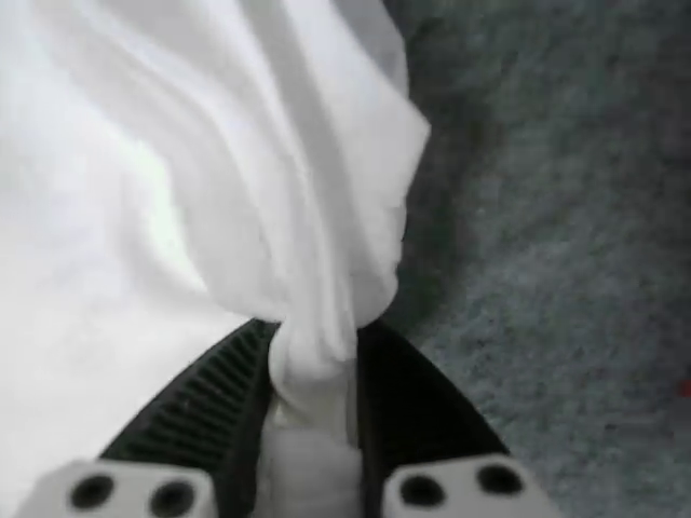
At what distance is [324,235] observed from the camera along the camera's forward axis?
112mm

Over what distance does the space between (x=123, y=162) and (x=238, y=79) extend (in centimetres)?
3.3

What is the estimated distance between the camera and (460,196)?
11.3 centimetres

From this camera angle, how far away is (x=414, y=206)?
0.371ft

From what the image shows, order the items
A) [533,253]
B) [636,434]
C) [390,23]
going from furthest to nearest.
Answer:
1. [636,434]
2. [533,253]
3. [390,23]

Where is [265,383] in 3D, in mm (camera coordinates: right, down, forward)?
(-16, 28, 106)

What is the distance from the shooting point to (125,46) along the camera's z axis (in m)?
0.100

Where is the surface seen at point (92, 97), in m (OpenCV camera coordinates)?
(-0.053, -0.033, 0.106)

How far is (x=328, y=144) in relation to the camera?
105 millimetres

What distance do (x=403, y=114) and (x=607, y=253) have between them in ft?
0.197

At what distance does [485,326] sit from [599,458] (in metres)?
0.063

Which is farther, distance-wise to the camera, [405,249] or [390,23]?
[405,249]

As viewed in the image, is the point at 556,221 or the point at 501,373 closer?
the point at 556,221

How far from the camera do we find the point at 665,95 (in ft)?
0.328

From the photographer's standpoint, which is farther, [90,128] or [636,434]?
[636,434]

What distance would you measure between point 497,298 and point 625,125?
48 millimetres

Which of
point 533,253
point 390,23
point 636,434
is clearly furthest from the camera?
point 636,434

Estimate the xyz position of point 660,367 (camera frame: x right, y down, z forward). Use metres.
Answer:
(0.086, 0.031, 0.132)

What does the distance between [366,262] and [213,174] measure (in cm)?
4.1

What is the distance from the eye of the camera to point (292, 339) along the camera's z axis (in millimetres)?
118

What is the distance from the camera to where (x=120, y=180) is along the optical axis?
113 millimetres

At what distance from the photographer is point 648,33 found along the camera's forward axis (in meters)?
0.095

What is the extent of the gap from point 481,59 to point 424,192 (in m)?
0.030
